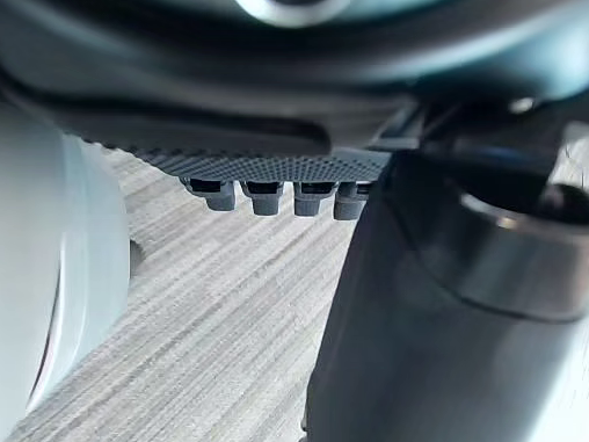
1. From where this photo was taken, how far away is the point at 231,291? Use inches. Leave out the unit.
25.7
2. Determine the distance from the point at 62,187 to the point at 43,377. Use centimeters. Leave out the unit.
6.8
